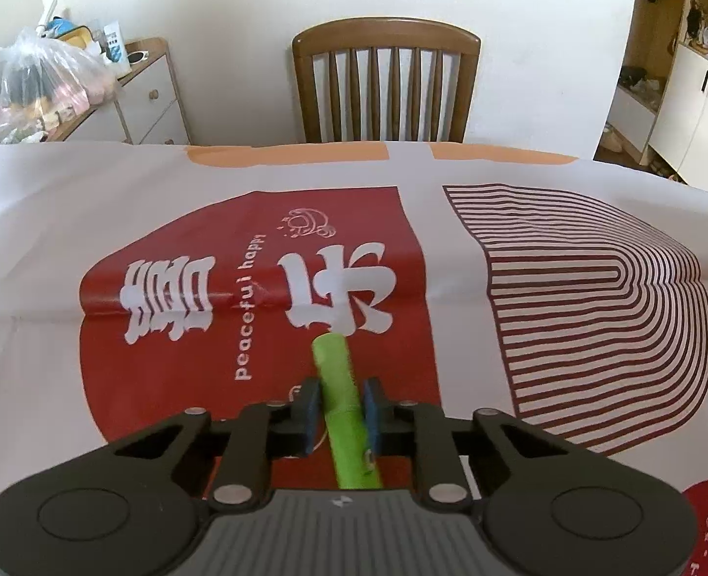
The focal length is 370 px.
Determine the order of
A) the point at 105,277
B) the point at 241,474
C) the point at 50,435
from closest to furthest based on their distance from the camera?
1. the point at 241,474
2. the point at 50,435
3. the point at 105,277

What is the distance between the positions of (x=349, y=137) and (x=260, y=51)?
336 mm

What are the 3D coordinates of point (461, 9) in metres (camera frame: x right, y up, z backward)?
(0.274, 0.691, -0.688)

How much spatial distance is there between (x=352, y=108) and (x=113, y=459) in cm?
95.1

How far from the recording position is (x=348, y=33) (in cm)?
69.2

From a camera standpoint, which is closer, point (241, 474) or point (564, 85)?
point (241, 474)

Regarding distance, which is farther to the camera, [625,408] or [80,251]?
[80,251]

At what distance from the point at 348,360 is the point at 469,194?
18.1 centimetres

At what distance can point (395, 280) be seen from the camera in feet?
0.656

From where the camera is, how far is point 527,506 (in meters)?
0.052

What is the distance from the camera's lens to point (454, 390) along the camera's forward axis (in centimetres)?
17.0

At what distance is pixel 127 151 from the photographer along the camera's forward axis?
340mm

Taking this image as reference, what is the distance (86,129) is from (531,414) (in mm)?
668

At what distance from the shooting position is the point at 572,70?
79.3cm

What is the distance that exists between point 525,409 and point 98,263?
0.910ft

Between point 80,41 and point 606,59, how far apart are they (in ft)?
4.485

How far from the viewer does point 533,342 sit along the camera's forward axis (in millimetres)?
183

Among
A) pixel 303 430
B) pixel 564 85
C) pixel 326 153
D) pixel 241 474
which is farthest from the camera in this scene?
pixel 564 85

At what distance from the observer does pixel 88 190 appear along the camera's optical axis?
0.293 m

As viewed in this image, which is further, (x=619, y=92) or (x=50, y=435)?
(x=619, y=92)

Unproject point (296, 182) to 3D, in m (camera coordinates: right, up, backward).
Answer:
(-0.045, 0.084, -0.280)

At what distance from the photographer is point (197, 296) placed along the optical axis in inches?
7.66

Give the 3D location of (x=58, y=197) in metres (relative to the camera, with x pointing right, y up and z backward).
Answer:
(-0.316, 0.100, -0.290)
